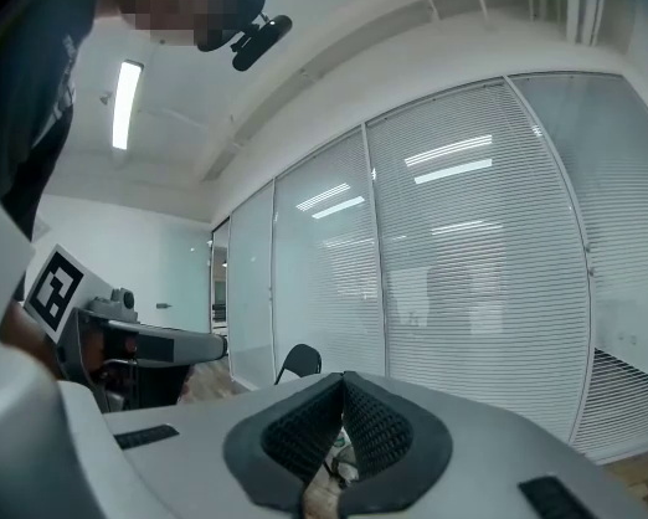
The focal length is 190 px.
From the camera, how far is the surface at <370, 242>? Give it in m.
1.17m

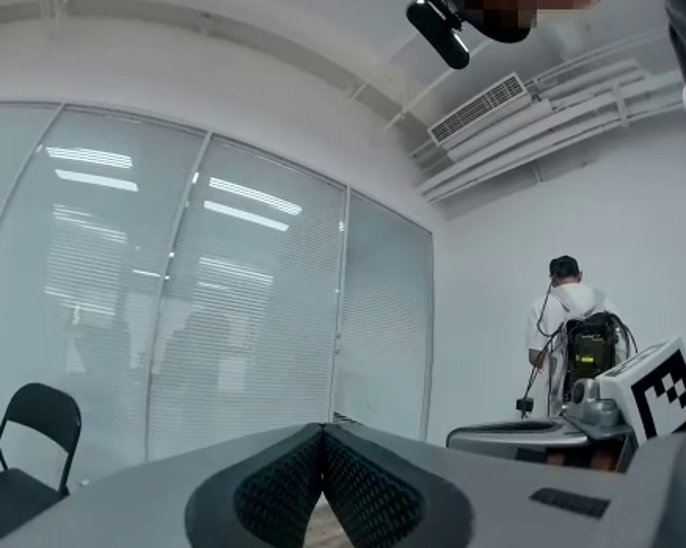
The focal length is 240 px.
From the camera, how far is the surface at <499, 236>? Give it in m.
2.14m

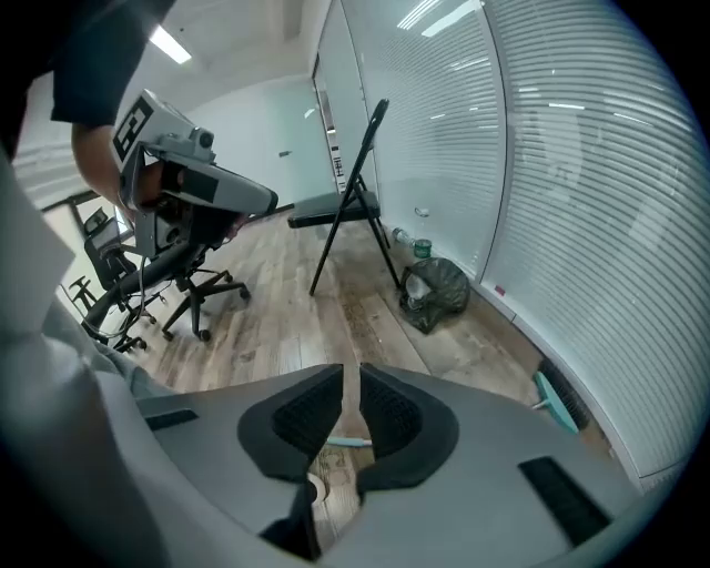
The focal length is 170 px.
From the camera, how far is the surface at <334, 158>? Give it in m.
2.80m

